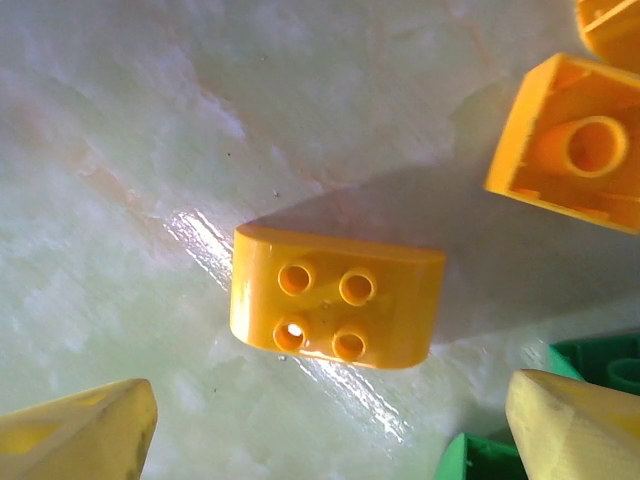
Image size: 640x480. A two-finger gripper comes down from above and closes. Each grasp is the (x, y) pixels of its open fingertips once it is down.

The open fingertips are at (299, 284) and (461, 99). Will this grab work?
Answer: No

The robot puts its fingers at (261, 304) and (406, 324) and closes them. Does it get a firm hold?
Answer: No

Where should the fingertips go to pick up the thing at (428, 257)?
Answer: [[325, 368], [342, 200]]

